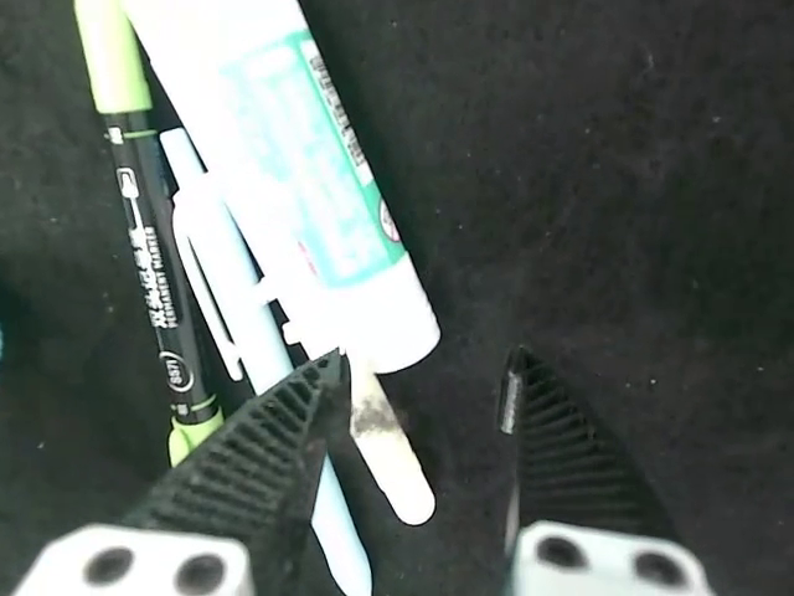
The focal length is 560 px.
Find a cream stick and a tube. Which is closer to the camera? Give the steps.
Cream stick: pixel (379, 461), depth ~ 14.9 cm
Tube: pixel (299, 163), depth ~ 10.8 cm
Compare the depths: 10.8 < 14.9
Closer to the camera: tube
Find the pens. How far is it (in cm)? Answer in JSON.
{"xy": [237, 312], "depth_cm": 13.0}
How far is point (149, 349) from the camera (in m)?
0.147
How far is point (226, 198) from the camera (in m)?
0.119
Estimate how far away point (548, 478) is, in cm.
9.0
